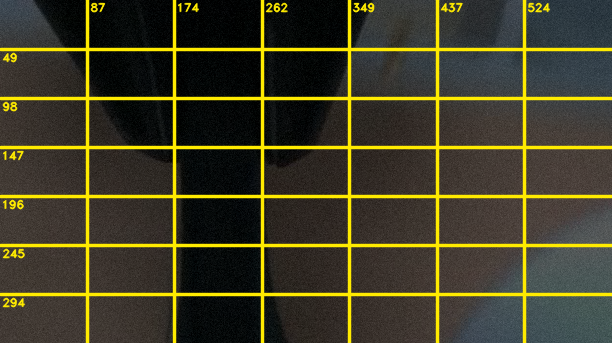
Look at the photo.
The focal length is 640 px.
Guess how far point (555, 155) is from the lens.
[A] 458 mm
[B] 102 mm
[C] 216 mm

C

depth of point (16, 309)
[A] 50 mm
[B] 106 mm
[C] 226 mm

C

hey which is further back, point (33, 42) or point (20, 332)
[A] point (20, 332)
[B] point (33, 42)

A

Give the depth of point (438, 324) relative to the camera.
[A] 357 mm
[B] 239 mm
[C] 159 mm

B

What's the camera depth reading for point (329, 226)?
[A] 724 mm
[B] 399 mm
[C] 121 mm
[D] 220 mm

D

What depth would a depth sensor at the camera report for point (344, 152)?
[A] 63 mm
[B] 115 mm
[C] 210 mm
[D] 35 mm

C

